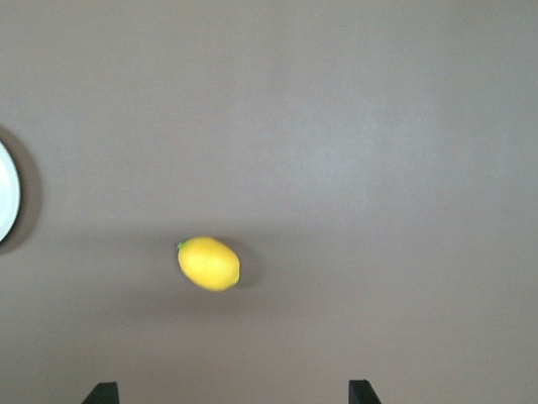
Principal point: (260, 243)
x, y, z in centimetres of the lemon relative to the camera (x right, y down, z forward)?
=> (-6.8, 2.3, 50.4)
